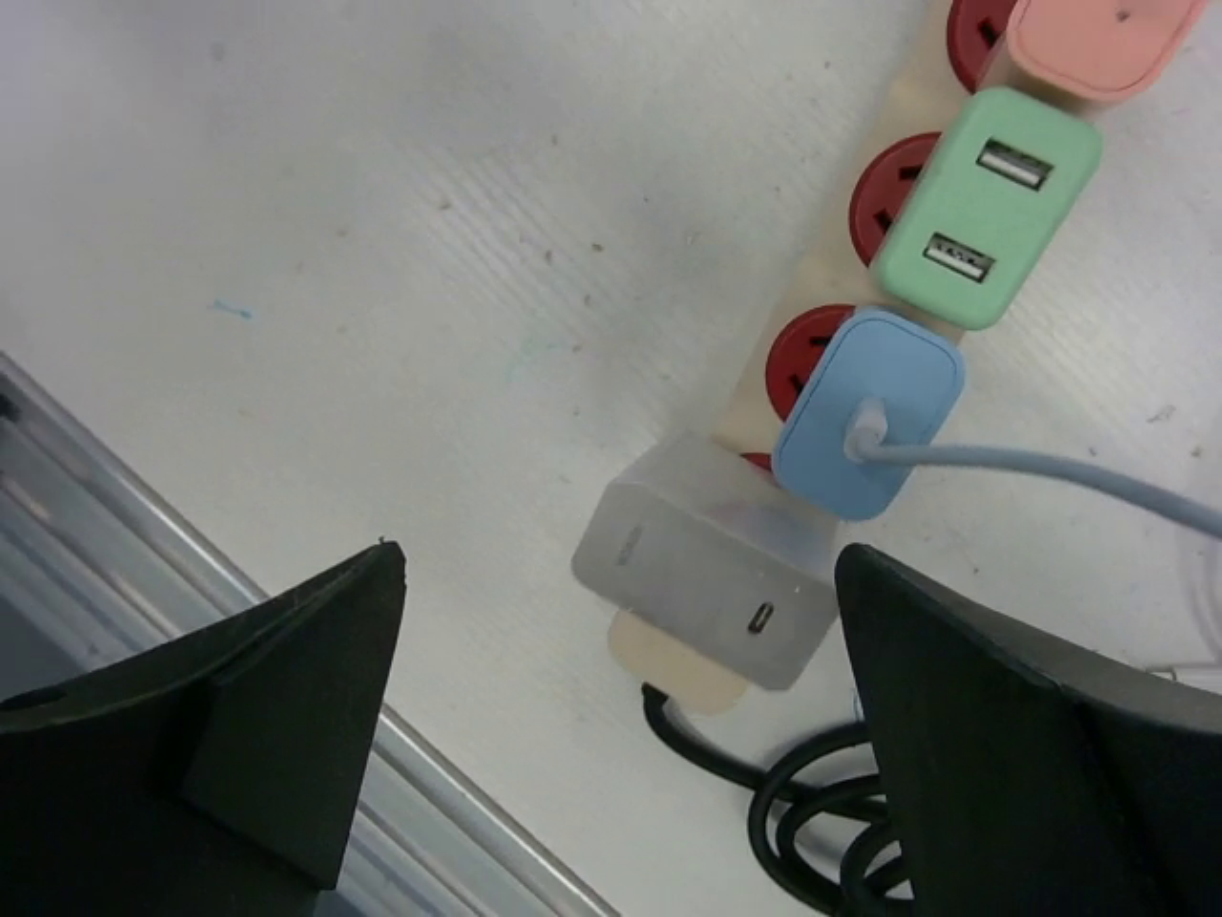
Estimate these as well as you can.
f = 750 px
With the camera at the origin and axes x forward, y right, z down, what are the coordinates of the beige socket strip in centimetres?
=> (17.8, 7.2, -9.0)
